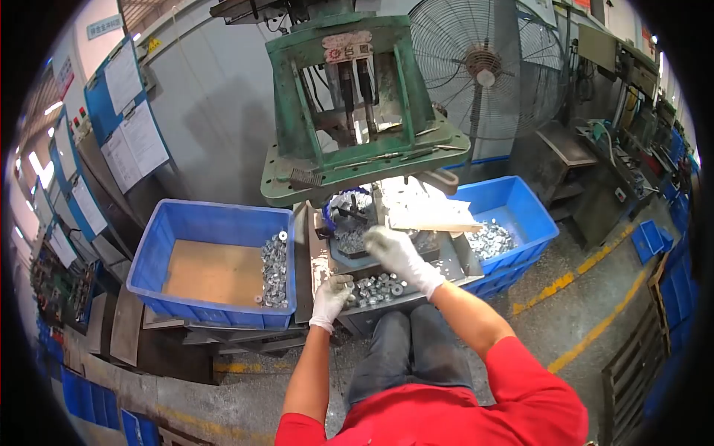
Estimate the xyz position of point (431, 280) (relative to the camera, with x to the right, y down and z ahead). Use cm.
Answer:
(14.0, 10.4, 41.6)

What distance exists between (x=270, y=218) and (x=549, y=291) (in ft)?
5.30

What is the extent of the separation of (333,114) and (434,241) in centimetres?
41.4

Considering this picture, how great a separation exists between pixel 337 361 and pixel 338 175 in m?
1.09

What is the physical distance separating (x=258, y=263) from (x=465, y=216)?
0.73 metres

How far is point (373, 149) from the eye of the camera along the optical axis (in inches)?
14.34

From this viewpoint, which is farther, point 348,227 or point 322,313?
point 348,227

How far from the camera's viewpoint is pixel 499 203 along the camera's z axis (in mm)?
984

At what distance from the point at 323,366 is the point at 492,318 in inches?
13.75

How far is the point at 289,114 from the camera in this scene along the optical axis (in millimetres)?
319

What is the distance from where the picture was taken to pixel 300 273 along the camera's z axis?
0.61 m

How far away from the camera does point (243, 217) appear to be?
707mm

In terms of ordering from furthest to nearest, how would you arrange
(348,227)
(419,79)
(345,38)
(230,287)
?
(230,287) > (348,227) > (419,79) > (345,38)

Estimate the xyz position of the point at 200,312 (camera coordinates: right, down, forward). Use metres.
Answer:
(-0.479, 0.262, 0.536)

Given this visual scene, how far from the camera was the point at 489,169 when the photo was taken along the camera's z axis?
5.367 feet

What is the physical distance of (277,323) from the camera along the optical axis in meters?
0.63

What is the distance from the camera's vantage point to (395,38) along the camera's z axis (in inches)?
9.93

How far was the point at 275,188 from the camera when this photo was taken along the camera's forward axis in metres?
0.36

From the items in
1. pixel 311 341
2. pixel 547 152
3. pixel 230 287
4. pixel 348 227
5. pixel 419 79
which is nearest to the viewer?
pixel 419 79

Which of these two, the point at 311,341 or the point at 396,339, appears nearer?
the point at 311,341

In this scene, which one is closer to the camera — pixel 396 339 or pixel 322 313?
pixel 322 313

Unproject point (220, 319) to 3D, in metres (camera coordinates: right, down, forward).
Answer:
(-0.424, 0.285, 0.566)

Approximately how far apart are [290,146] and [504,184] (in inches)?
38.62
